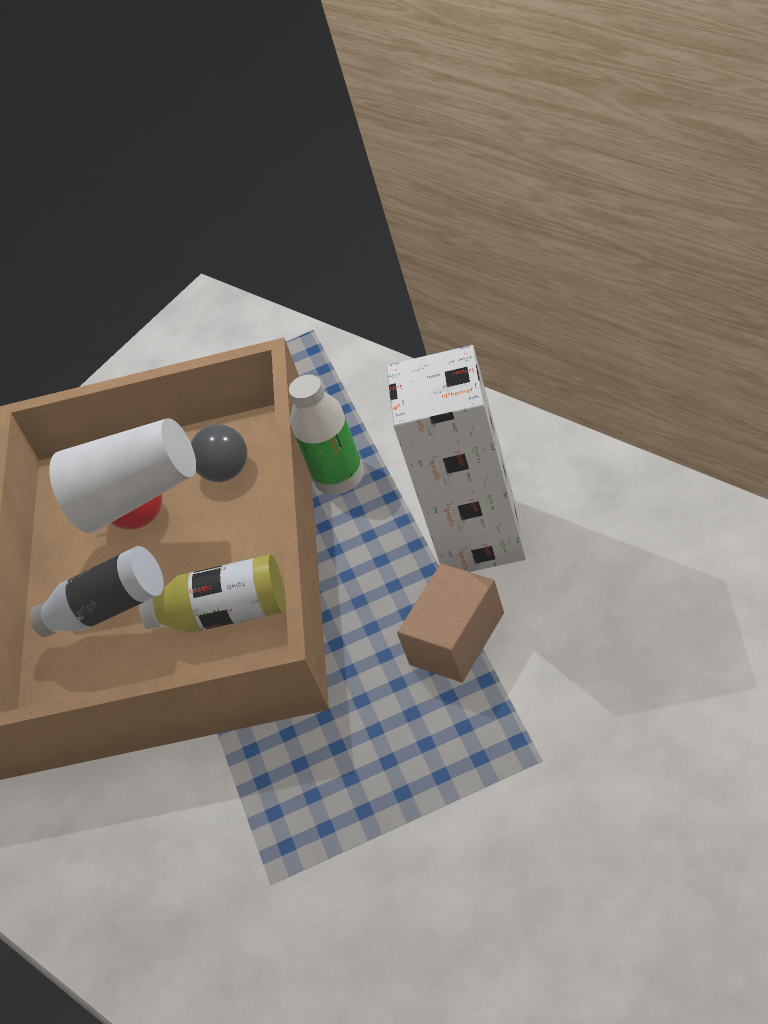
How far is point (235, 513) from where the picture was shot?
59.92 inches

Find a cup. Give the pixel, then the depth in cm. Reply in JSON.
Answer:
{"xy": [120, 472], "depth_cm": 141.2}

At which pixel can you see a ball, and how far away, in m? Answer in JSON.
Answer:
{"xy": [219, 452], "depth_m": 1.513}

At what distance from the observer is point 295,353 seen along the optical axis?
1.658 meters

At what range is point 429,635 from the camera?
51.66 inches

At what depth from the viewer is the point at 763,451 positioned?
1.854 meters

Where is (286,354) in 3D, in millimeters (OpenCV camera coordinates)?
(-96, -155, 1553)

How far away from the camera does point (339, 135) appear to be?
11.052 feet

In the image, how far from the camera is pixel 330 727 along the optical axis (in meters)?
1.335

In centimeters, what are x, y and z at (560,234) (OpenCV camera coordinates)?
(20.2, -31.8, 181.1)

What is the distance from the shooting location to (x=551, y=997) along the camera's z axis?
3.726 feet

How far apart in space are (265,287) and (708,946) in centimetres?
214.9

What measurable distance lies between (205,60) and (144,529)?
241.8 centimetres

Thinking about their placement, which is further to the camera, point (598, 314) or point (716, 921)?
point (598, 314)

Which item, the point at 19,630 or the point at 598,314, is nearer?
the point at 19,630

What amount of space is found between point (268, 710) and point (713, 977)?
431 millimetres

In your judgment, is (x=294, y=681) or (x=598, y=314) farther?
(x=598, y=314)

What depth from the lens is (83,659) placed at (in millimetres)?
1447

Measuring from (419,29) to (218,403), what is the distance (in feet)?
1.562
